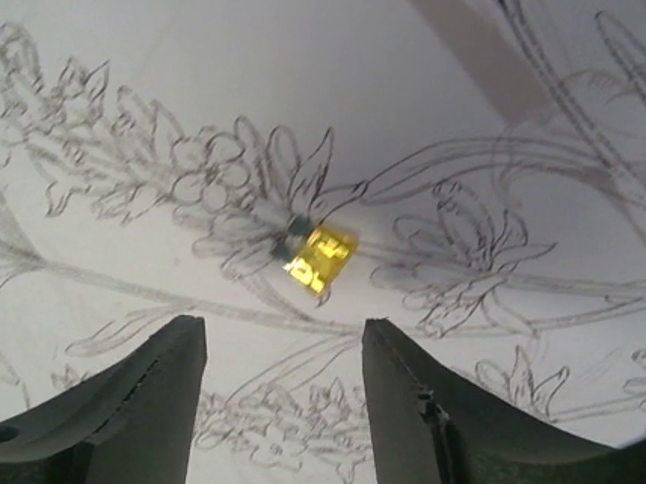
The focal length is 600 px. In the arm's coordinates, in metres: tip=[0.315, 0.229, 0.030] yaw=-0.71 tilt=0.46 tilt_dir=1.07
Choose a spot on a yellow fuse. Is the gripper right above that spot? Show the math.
Yellow fuse: pixel (328, 249)
Spot straight below the gripper: (280, 290)
Gap right in the picture: about 0.014 m
Gap up in the picture: about 0.015 m
Picture right, in the arm's axes = (cos(yaw), sin(yaw)) = (cos(-0.71), sin(-0.71)) = (0.758, -0.652)
Picture up, in the arm's axes = (-sin(yaw), cos(yaw)) = (0.652, 0.758)
Move = gap right * picture right + gap up * picture up = 0.014 * (0.758, -0.652) + 0.015 * (0.652, 0.758) = (0.020, 0.002) m
New position = tip + move = (0.315, 0.229) + (0.020, 0.002) = (0.335, 0.231) m
Length of the move = sqrt(0.020^2 + 0.002^2) = 0.02010 m
Lined up (within 0.02 m)? 0.02010 >= 0.02, so no
